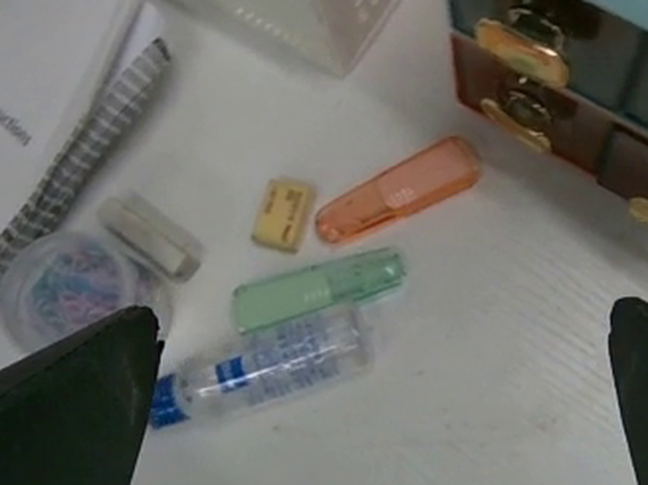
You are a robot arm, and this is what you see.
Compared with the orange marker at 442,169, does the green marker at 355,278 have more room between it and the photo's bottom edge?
no
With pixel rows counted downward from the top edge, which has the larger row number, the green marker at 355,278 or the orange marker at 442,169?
the green marker
